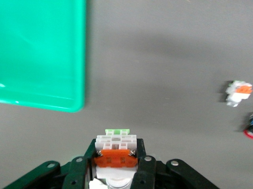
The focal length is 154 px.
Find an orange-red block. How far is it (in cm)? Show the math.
Position in the image: (116, 152)
Edge pixels: (95, 158), (136, 158)
Size in the image = 136 - 95 = 41 px
Physical size ~ 3.4 cm
Depth = focal length * physical size / size in the image = 154 * 3.4 / 41 = 12.8 cm
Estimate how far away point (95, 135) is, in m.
0.489
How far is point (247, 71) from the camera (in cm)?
35.8
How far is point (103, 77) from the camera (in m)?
0.377
